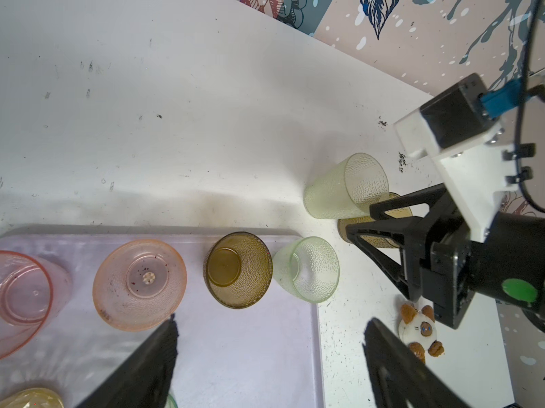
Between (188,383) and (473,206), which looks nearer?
(473,206)

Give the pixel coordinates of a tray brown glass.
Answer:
(237, 270)

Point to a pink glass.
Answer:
(139, 282)

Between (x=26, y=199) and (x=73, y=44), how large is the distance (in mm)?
195

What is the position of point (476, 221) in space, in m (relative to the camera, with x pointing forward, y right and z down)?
(0.154, 0.135, 0.011)

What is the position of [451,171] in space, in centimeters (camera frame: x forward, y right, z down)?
(15.2, 11.8, -2.0)

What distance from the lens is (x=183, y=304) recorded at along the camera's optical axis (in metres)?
0.285

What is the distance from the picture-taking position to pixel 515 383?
1.866ft

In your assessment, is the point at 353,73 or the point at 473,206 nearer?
the point at 473,206

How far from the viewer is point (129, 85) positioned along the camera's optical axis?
0.310 metres

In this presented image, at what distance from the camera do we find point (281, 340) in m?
0.328

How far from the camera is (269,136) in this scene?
389 millimetres

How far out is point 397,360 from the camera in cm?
7.4

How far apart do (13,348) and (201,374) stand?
7.00 inches

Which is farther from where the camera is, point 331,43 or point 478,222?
point 331,43

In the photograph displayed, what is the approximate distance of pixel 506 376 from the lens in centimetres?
52.8

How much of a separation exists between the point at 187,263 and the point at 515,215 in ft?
1.028

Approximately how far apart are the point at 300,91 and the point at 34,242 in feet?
1.427

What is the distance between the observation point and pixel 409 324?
402 mm
